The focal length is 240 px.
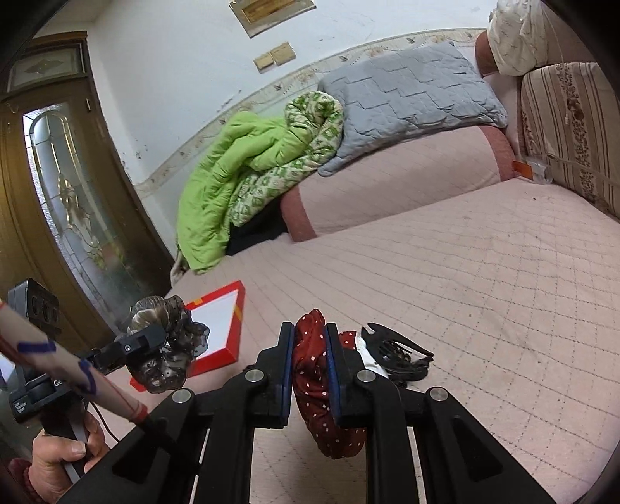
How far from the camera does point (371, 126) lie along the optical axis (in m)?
0.58

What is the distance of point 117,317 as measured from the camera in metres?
0.89

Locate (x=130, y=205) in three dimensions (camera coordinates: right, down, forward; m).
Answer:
(-1.001, -0.356, 1.055)

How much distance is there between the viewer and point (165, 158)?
104.6 centimetres

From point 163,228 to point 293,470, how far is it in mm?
1425

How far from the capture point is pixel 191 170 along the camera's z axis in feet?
3.46

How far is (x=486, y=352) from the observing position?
0.19 metres

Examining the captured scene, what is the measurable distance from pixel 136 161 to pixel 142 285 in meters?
0.75

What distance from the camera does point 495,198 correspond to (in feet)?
1.43

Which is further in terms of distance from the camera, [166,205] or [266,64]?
[166,205]

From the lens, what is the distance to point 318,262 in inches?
22.08

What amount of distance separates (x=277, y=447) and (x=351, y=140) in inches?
27.99

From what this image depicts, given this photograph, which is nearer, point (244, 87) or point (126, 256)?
point (244, 87)

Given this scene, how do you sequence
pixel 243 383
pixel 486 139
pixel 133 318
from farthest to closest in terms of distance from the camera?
1. pixel 486 139
2. pixel 133 318
3. pixel 243 383

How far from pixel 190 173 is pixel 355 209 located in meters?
0.90

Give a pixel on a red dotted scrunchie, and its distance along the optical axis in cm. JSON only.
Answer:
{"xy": [321, 410], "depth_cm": 9.5}

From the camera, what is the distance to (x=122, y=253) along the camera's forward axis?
985mm

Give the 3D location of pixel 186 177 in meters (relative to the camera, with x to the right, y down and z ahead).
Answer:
(-0.630, -0.474, 1.081)
